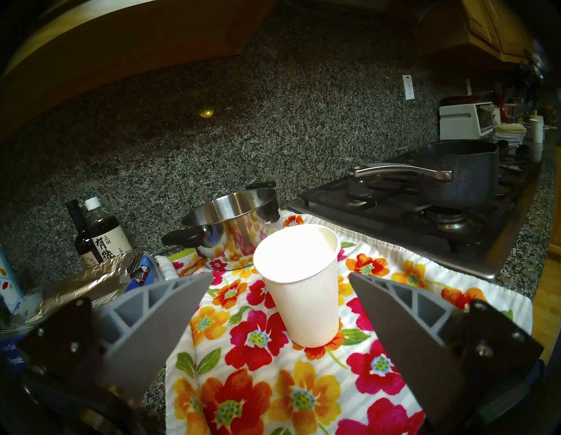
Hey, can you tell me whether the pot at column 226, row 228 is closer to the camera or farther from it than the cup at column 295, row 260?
farther

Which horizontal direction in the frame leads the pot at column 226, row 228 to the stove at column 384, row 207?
right

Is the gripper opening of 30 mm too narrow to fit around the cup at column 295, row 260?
yes

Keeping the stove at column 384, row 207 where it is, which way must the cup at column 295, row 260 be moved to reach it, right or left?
right

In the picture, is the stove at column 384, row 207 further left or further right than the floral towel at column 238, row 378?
right

